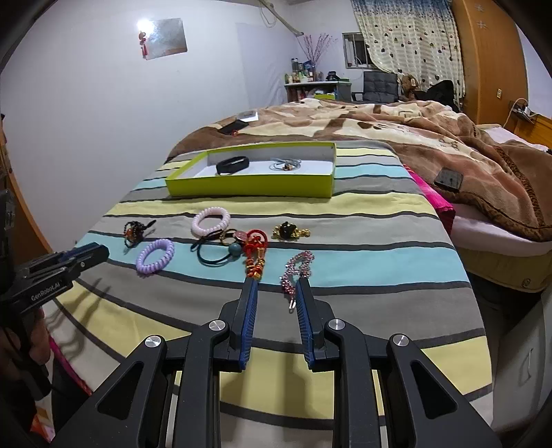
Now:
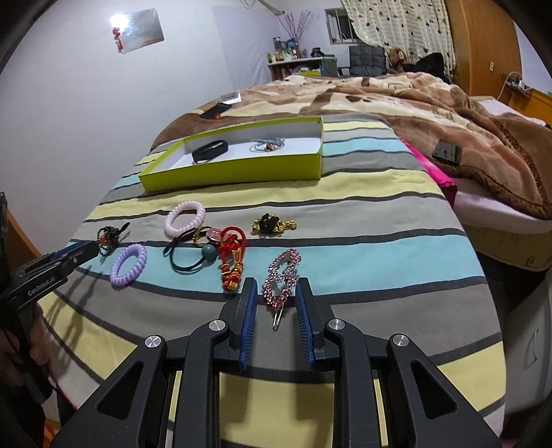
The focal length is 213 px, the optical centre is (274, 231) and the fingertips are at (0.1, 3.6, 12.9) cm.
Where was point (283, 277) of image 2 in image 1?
[299, 271]
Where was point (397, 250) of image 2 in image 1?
[394, 258]
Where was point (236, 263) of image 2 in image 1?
[260, 258]
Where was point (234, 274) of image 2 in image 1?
[258, 267]
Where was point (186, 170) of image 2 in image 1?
[210, 180]
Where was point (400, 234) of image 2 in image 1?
[396, 244]
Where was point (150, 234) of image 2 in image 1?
[177, 232]
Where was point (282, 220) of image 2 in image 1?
[298, 228]
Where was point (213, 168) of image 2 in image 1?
[236, 181]
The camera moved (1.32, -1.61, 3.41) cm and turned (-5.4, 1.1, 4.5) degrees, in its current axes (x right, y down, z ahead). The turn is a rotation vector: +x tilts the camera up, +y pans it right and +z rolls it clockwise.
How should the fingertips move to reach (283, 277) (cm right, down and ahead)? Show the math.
Same point in image 1: (299, 271)
Lens distortion: small
Corrected for the turn = (299, 271) rotated by (5.4, -1.1, -4.5) degrees = (297, 249)
Disparity in y = 249 − 277 = -28 px
Pixels from centre = 249 − 231 = 18 px
Depth = (focal length × move down − pixels from centre × move ahead) / disparity = (213 × (-1.61) − 18 × 3.41) / (-28) = (-342.93 − 61.38) / (-28) = -404.31 / (-28) = 14.4 cm
Right of the camera = (x − centre x) × depth / focal length = (283 − 274) × 14.4 / 213 = 0.6 cm
Down from the camera = (y − centre y) × depth / focal length = (277 − 231) × 14.4 / 213 = 3.1 cm
From the fingertips = (right, down, depth) − fingertips = (0.6, 3.1, 14.4) − (0.1, 3.6, 12.9) = (0.5, -0.5, 1.5) cm
Between the fingers? no
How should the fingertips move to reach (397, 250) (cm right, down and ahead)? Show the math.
Same point in image 1: (394, 258)
Lens distortion: noticeable, but triangulation still works here
Corrected for the turn = (394, 258) rotated by (5.4, -1.1, -4.5) degrees = (389, 228)
Disparity in y = 228 − 250 = -22 px
Pixels from centre = 228 − 231 = -3 px
Depth = (focal length × move down − pixels from centre × move ahead) / disparity = (213 × (-1.61) − (-3) × 3.41) / (-22) = (-342.93 − (-10.23)) / (-22) = -332.7 / (-22) = 15.1 cm
Right of the camera ≈ 9.9 cm
Down from the camera ≈ 1.6 cm
From the fingertips = (right, down, depth) − fingertips = (9.9, 1.6, 15.1) − (0.1, 3.6, 12.9) = (9.8, -2.0, 2.2) cm
Between the fingers? no
